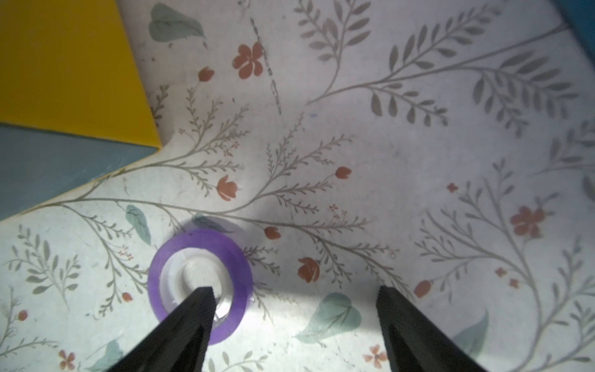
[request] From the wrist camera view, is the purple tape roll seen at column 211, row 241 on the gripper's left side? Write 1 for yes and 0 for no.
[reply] 1
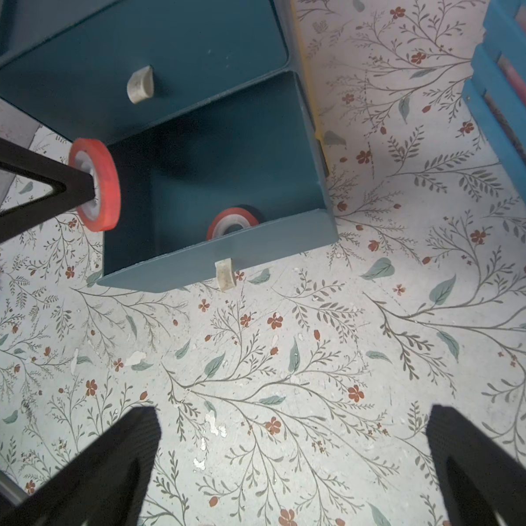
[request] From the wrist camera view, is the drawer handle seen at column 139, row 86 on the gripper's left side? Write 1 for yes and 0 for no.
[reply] 1
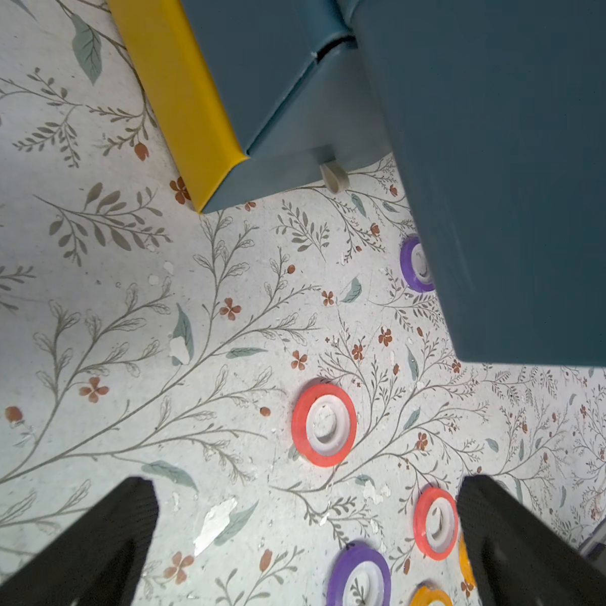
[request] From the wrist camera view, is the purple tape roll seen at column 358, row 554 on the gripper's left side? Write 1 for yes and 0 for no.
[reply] 0
